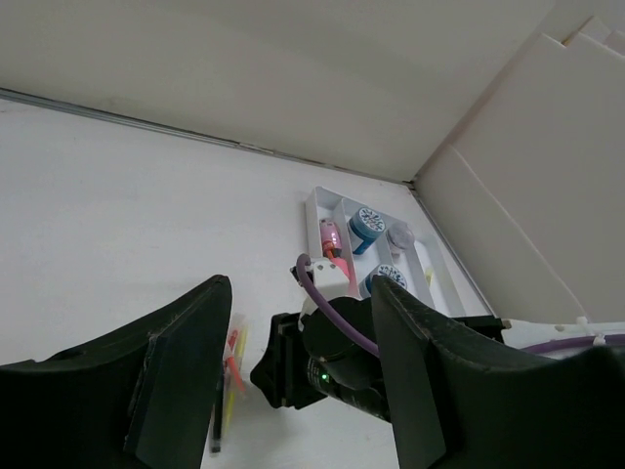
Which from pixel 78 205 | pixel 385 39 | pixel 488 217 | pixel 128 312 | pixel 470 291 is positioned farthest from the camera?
pixel 488 217

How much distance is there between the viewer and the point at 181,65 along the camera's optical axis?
0.658 metres

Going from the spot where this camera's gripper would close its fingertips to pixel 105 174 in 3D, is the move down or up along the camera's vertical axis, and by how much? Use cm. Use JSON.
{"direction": "up", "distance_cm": 11.6}

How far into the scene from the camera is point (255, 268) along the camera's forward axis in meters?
0.600

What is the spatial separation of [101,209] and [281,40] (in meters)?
0.425

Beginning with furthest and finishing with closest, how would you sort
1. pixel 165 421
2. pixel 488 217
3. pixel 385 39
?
pixel 488 217 → pixel 385 39 → pixel 165 421

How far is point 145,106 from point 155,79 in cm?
5.9

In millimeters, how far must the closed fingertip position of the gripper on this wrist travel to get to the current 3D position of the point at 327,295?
245

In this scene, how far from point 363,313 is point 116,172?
47.9 centimetres

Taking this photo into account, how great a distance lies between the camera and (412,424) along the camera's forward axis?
85mm

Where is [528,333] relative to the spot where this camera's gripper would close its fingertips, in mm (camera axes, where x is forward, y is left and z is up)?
(155, -178, -59)

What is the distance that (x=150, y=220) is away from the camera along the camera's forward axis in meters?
0.559

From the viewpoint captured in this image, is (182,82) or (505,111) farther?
(505,111)

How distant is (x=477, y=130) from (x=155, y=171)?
0.799 m

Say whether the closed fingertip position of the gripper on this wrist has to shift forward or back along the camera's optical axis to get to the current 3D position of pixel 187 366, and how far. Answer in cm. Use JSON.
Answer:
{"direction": "back", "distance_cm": 5.2}

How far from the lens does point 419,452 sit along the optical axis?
0.269ft

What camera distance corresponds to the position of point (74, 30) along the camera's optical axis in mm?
563

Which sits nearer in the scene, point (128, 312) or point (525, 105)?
point (128, 312)

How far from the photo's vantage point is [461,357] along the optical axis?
68 mm

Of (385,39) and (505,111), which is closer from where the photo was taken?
(385,39)

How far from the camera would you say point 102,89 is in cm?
64.3

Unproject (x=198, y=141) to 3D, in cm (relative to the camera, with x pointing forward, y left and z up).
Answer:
(74.3, 22.7, 19.3)

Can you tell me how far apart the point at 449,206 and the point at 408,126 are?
0.253m

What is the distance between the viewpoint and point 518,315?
34.51 inches

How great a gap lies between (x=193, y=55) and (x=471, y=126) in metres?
0.723

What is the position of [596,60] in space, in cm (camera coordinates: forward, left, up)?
(76.9, -57.1, 36.6)

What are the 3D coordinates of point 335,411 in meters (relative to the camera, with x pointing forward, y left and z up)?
(0.505, -0.027, -0.228)
